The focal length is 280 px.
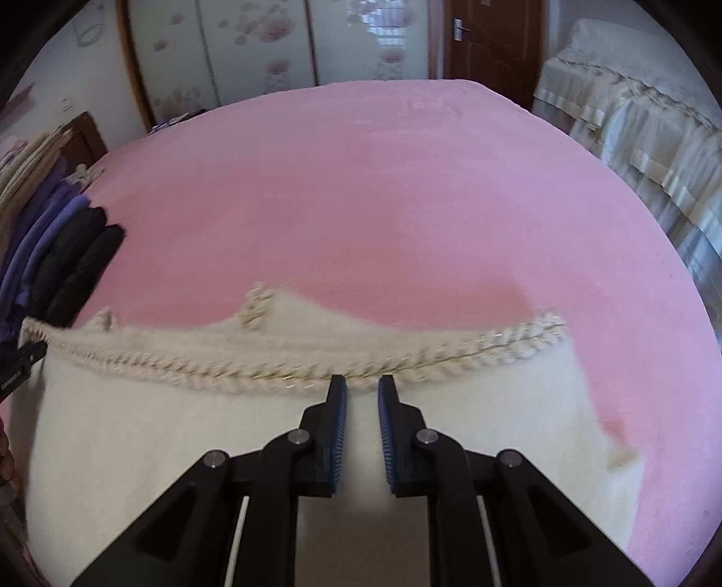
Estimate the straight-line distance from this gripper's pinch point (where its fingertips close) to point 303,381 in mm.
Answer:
31

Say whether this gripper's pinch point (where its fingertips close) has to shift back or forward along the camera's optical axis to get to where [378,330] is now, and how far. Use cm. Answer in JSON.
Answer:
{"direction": "forward", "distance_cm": 2.6}

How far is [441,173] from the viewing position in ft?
0.93

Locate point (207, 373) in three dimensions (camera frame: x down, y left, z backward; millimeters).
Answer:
(35, 87, -136)

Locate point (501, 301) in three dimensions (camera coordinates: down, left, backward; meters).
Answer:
(-0.007, -0.097, -0.177)

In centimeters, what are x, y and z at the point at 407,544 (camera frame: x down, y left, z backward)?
(10.2, -2.0, -8.8)

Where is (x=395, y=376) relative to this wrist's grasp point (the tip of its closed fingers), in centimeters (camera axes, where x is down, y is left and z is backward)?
(-0.4, -1.5, -0.4)

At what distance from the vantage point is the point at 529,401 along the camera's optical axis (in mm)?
121

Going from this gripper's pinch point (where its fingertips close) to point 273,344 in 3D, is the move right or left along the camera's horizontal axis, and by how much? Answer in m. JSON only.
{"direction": "left", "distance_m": 0.051}

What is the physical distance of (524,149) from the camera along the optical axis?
1.087ft

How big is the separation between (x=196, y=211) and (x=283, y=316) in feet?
0.82

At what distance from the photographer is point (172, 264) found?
0.24 meters

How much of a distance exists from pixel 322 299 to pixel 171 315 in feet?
0.46

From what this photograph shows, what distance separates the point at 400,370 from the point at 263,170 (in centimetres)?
33.9

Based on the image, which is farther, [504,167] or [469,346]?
[504,167]

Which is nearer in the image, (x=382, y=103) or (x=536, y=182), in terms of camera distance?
(x=536, y=182)

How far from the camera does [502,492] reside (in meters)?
0.06

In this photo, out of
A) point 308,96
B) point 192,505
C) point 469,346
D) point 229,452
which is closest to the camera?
point 192,505

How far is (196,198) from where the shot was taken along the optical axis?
320 millimetres

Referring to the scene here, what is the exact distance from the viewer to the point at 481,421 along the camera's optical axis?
11.8 cm

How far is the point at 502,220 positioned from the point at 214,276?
269 millimetres

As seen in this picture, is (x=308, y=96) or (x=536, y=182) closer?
(x=536, y=182)

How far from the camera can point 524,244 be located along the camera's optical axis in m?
0.21

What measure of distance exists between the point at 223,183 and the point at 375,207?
24.5 cm

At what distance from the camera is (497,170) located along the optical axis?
28.6 cm

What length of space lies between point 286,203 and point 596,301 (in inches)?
12.24

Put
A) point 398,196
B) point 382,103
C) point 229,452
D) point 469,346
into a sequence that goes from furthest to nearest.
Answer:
point 382,103
point 398,196
point 469,346
point 229,452
